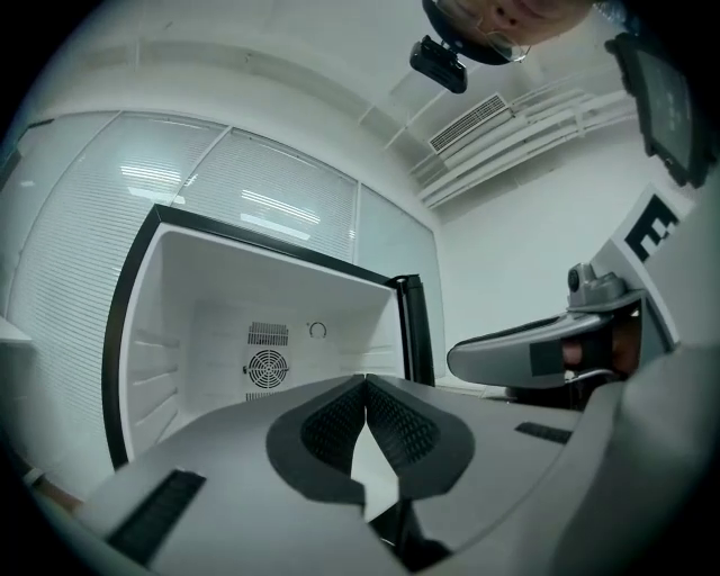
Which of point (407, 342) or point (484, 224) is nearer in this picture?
point (407, 342)

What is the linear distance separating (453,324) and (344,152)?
2023 mm

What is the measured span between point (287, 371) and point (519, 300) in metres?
1.862

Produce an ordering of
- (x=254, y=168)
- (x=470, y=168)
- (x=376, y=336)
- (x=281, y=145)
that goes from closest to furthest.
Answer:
(x=376, y=336) < (x=254, y=168) < (x=281, y=145) < (x=470, y=168)

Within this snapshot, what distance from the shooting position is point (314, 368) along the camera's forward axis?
0.380 metres

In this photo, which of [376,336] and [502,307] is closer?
[376,336]

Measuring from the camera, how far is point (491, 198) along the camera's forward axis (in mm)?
1586

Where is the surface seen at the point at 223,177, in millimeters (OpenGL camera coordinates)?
(-772, 619, -671)

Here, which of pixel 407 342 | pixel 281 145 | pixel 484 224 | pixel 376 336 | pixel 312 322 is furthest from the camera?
pixel 484 224

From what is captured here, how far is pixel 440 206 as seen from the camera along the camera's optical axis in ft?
7.175

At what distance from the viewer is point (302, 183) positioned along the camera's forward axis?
0.979 metres

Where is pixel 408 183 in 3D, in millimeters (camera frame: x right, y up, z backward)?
(554, 1290, -1838)

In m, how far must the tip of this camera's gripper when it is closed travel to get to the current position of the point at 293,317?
0.318

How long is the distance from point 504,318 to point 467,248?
35.35 inches

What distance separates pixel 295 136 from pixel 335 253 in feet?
3.432

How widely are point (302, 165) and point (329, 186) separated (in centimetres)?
24.5

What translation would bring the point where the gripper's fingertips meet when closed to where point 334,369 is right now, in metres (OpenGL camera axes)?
(-0.082, -0.154, -0.299)

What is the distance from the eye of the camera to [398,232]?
149.1 cm

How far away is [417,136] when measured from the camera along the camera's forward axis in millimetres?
1585

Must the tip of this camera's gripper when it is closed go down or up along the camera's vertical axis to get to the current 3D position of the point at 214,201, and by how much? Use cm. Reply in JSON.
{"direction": "up", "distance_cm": 49.6}

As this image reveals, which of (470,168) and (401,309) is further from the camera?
(470,168)

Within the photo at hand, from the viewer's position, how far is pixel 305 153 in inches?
40.76

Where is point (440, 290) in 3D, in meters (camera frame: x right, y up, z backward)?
(0.830, -0.017, -1.736)

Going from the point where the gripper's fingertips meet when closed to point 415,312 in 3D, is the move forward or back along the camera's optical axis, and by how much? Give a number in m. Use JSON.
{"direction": "forward", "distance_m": 0.202}

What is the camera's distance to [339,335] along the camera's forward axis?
43.1 cm

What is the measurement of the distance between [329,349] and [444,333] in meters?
1.545

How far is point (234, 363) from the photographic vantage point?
0.891 feet
